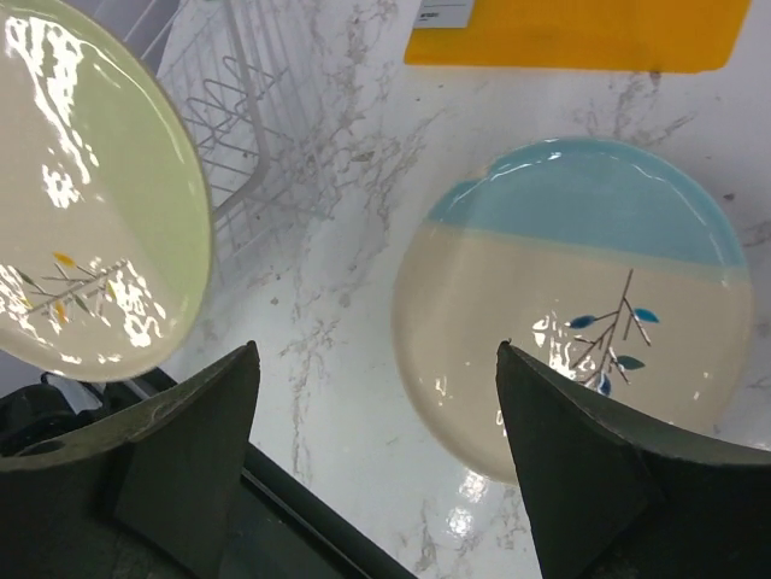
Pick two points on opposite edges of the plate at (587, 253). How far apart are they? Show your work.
Real span: about 20.5 cm
Opposite edges: (394, 347), (743, 255)
Span in the image = sqrt((743 - 394)^2 + (347 - 255)^2) = 361 px
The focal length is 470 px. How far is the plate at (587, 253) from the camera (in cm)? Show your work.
Distance = focal length * real span / span in the image = 470 * 20.5 / 361 = 26.7 cm
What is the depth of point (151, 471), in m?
0.079
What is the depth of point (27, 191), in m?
0.259
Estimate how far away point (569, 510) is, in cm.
9.2
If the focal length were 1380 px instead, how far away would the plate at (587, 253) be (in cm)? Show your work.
Distance = focal length * real span / span in the image = 1380 * 20.5 / 361 = 78.4 cm
